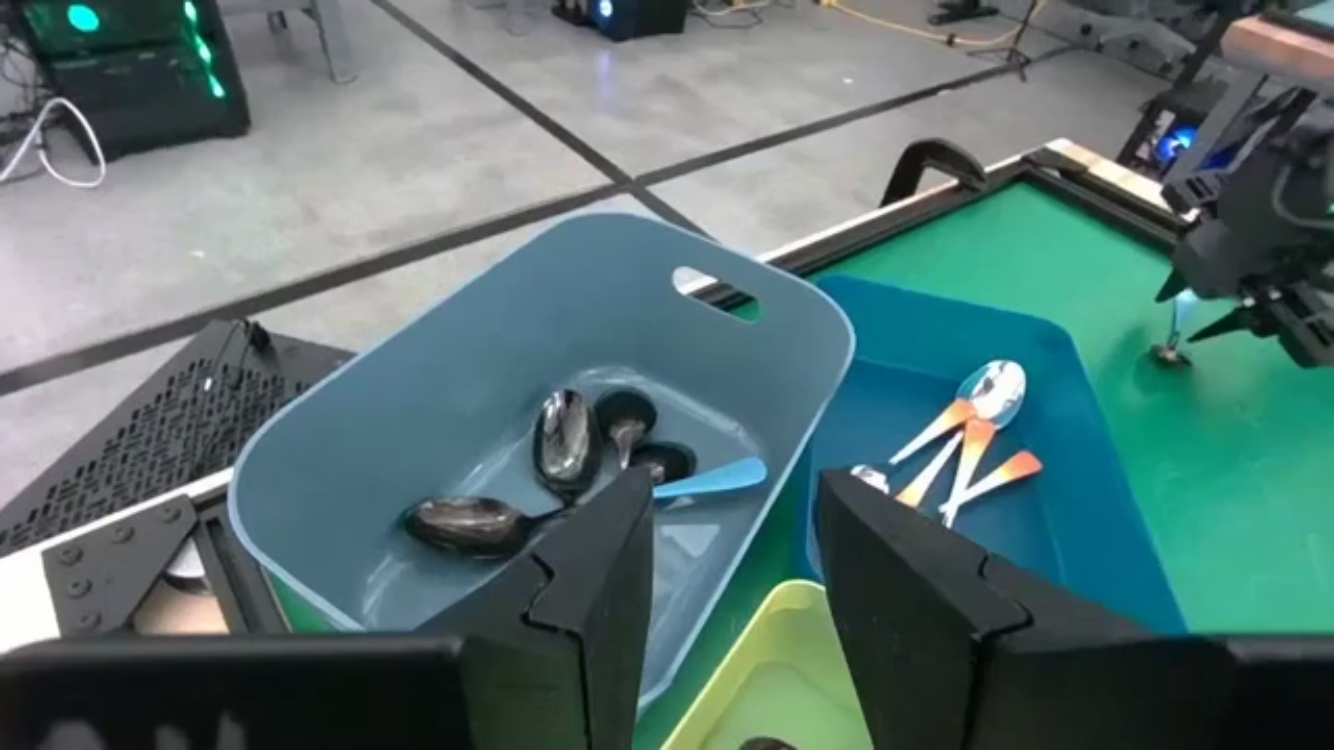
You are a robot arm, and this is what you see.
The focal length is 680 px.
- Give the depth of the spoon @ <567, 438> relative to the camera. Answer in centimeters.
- 39.8 centimeters
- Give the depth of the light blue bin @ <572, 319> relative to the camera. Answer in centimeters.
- 41.5 centimeters
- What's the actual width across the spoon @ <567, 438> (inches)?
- 1.5 inches
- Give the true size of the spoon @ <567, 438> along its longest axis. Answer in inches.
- 2.7 inches
